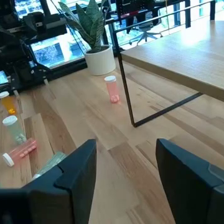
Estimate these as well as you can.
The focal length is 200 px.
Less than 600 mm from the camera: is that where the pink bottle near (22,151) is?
yes
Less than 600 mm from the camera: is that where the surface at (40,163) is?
yes
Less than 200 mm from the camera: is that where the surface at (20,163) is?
no
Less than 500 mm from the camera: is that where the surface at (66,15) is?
no
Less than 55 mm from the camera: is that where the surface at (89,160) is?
no
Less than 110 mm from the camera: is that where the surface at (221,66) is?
no
